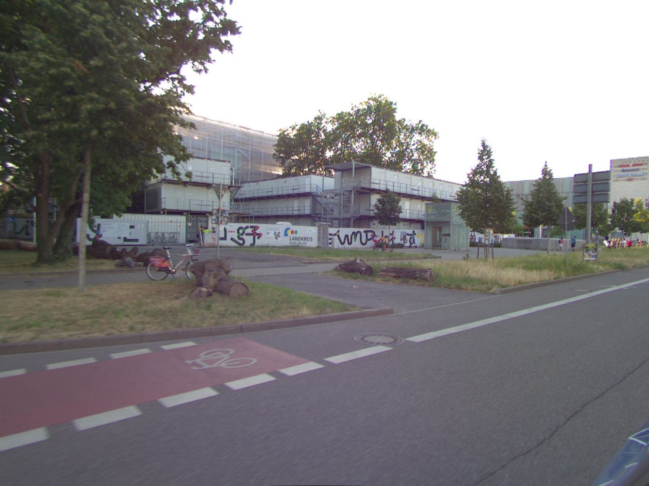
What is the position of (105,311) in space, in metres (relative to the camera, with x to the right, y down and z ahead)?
(-3.91, 1.17, 7.15)

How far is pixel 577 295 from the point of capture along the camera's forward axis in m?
11.0

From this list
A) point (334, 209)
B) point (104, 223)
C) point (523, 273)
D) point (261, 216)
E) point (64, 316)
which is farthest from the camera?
point (261, 216)

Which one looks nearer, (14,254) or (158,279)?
(158,279)

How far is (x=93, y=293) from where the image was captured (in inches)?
352

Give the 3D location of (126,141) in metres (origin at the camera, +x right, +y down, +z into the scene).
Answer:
(-4.75, -2.34, 9.57)

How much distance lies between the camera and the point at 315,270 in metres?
15.8

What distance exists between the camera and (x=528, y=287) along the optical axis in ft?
41.6

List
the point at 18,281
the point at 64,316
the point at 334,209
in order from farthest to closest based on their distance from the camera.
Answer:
1. the point at 334,209
2. the point at 18,281
3. the point at 64,316

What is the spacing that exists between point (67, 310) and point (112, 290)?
2.48m

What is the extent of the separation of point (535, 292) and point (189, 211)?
3577 centimetres

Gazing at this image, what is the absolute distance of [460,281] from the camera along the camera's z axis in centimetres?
1283

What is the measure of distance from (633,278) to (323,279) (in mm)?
12007

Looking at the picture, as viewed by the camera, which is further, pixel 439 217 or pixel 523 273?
pixel 439 217

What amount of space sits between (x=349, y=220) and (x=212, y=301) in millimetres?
37775

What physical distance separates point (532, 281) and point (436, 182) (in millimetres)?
41347

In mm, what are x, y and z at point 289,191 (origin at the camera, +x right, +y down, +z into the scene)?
(-5088, -7132, 57881)

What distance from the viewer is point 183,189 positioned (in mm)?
40686

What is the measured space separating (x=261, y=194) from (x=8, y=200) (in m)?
31.9

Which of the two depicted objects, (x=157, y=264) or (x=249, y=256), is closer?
(x=157, y=264)

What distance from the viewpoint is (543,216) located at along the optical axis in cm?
2692

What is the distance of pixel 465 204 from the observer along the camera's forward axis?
21362mm

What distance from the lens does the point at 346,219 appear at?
1786 inches
